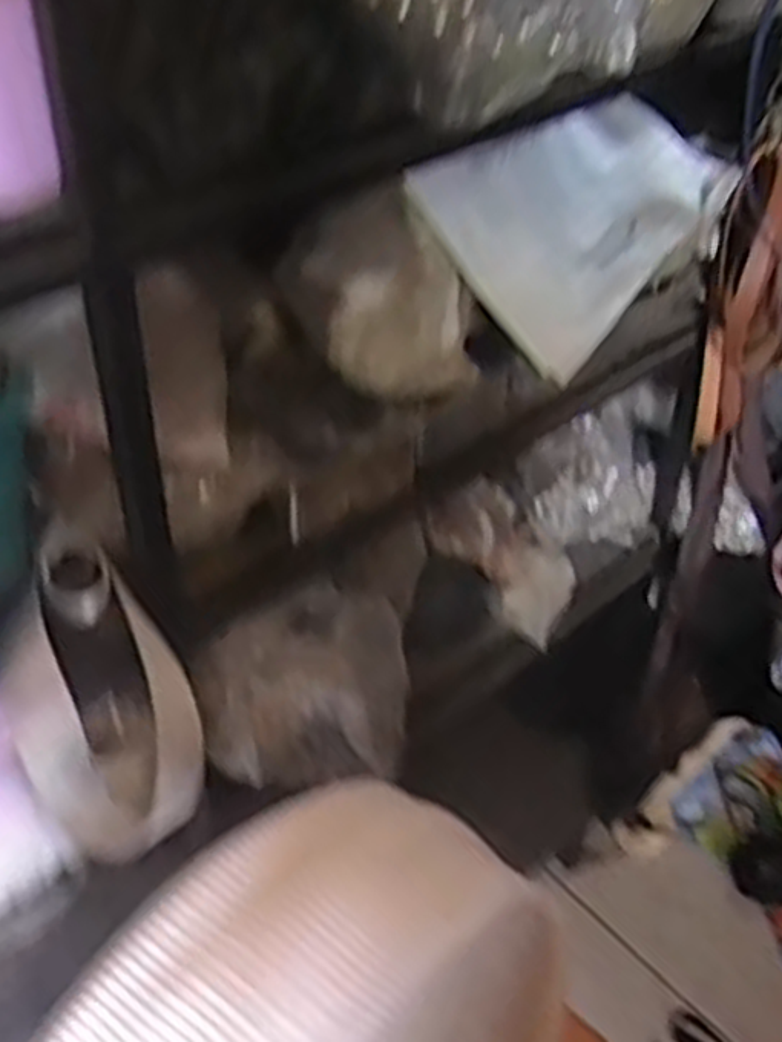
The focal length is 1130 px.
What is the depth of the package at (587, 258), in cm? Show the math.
Edges: (660, 115), (477, 301)
Real span ≈ 18.5 cm
Span in the image = √((660 − 477)² + (301 − 115)²) = 261 px
Distance from the camera = focal length × real span ÷ span in the image = 1130 × 18.5 ÷ 261 = 80.1 cm
